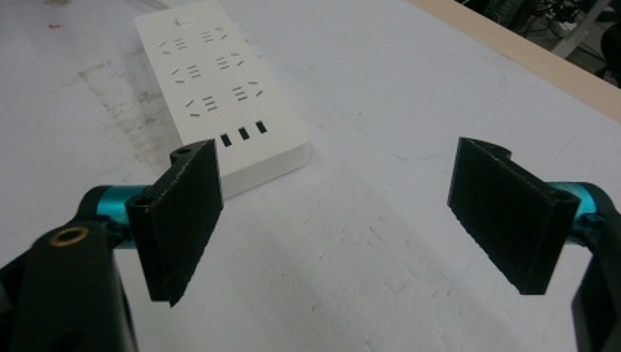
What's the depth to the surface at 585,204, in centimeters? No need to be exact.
About 8 centimeters from the camera.

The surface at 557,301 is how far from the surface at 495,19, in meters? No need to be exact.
Best guess: 1.65 meters.

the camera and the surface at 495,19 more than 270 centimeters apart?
No.

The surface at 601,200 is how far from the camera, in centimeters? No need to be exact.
Around 8 centimeters.

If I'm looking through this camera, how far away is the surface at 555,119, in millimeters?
That's 296 millimeters.

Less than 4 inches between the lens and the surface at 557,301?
No.

